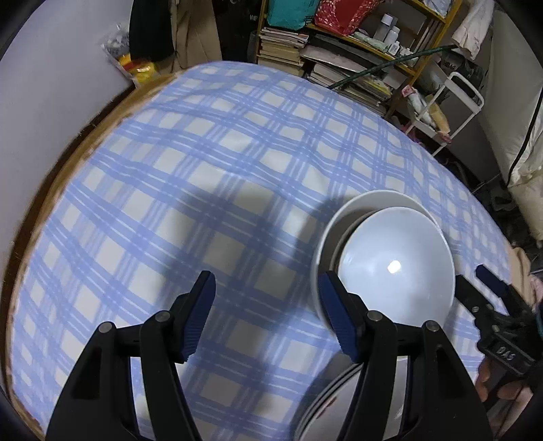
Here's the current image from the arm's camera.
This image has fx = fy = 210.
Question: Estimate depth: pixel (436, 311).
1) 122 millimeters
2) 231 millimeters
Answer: 1) 122 millimeters

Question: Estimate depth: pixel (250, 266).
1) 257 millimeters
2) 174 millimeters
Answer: 2) 174 millimeters

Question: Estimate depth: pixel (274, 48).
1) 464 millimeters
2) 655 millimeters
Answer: 2) 655 millimeters

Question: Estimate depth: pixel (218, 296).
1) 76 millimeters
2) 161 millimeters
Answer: 2) 161 millimeters

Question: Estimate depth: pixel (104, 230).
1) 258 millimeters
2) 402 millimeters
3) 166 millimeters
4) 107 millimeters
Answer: 3) 166 millimeters

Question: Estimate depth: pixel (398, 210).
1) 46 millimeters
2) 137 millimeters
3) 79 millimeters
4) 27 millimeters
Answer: 2) 137 millimeters

